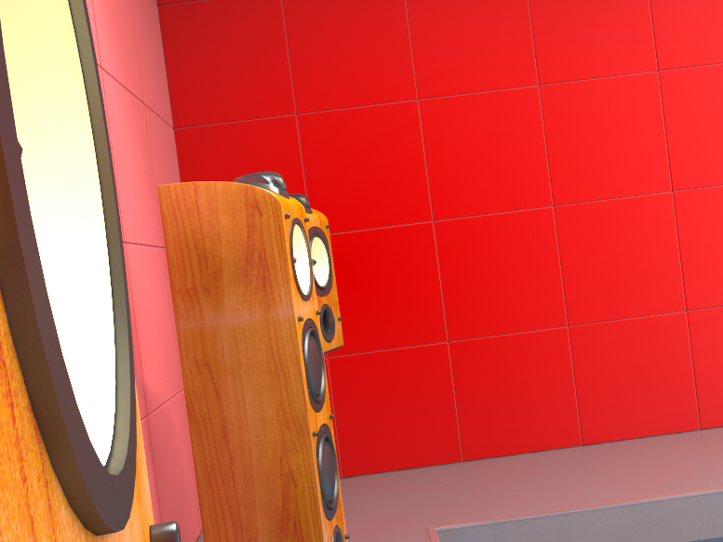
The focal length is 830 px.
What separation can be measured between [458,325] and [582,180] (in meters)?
0.79

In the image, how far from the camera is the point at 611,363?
11.1 feet

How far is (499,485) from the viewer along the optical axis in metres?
2.97

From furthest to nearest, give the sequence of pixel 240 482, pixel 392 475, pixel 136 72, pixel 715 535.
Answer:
pixel 392 475
pixel 136 72
pixel 715 535
pixel 240 482

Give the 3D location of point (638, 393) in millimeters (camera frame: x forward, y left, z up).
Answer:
(3398, -1150, -510)

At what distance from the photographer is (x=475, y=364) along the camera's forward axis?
11.1 feet

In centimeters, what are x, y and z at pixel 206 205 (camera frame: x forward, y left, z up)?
(152, 29, 12)

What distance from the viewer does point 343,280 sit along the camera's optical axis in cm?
337

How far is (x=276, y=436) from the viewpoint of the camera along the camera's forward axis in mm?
1513

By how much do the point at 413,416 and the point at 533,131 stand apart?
4.17ft

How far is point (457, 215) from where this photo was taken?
338 centimetres

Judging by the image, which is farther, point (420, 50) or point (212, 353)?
point (420, 50)

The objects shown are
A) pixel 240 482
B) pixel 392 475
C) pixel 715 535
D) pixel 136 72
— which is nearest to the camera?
pixel 240 482

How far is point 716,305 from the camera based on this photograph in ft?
11.2

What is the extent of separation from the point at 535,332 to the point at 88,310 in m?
3.27

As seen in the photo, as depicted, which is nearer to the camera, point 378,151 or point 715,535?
point 715,535

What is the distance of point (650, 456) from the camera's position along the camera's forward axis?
3092 millimetres

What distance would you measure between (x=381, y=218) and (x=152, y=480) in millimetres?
1491

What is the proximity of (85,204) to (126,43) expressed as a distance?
105 inches

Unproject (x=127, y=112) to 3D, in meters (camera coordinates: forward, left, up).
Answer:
(2.59, 0.73, 0.49)

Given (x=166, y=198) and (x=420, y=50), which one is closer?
(x=166, y=198)

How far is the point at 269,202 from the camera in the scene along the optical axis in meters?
1.51

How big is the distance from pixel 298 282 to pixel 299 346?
12cm
